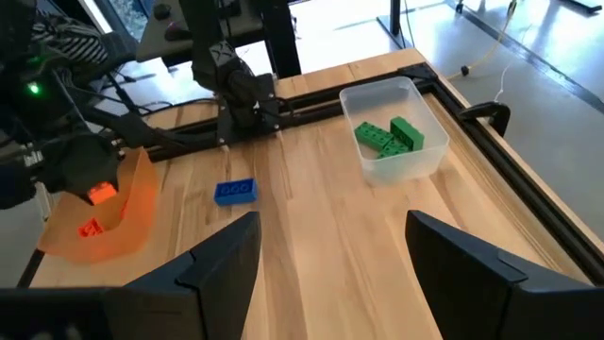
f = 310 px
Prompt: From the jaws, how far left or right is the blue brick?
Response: With respect to the gripper tips, the lateral displacement of the blue brick is 12.9 cm left.

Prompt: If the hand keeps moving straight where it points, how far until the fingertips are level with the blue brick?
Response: The approach-axis offset between the TCP and the blue brick is 35.4 cm.

